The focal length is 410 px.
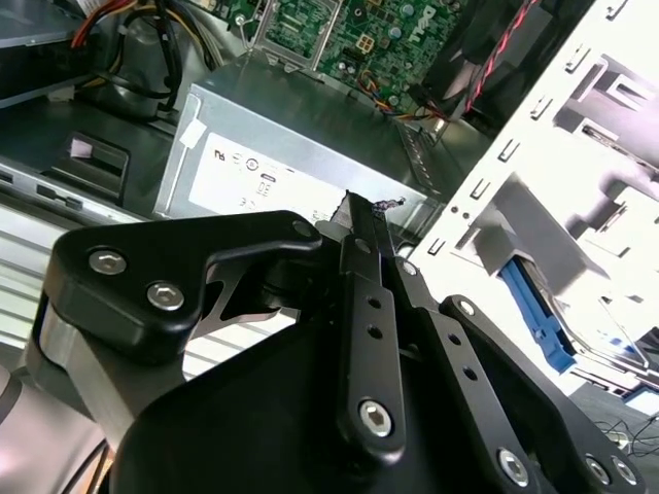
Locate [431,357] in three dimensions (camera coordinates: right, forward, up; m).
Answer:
(0.022, 0.088, -0.024)

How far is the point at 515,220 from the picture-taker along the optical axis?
35.5 centimetres

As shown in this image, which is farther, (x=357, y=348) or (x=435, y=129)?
(x=435, y=129)

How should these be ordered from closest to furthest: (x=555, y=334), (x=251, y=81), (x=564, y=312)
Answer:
(x=251, y=81) < (x=555, y=334) < (x=564, y=312)

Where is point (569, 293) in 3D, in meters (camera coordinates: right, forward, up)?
(0.158, 0.264, -0.032)

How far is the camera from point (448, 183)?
24.6cm

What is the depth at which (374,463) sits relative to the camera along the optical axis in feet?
0.193

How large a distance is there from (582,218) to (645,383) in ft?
0.518

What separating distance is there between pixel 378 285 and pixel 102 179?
7.34 inches

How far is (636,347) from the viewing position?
1.091ft

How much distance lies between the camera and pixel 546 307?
0.316 m

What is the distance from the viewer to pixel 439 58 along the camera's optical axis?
25.7cm

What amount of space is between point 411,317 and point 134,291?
0.064 m

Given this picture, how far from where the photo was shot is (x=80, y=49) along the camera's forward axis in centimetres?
28.9

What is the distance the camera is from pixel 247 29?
0.995 feet

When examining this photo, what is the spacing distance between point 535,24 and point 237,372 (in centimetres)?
18.6

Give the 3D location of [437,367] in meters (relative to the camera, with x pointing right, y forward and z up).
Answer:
(0.023, 0.085, -0.026)

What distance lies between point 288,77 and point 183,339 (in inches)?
9.89

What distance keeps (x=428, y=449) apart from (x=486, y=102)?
17.2cm

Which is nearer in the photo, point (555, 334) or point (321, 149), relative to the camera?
point (321, 149)

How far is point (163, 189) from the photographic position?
0.727 ft

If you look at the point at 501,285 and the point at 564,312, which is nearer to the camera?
the point at 564,312

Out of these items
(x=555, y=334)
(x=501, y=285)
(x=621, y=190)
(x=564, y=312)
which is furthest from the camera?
(x=501, y=285)
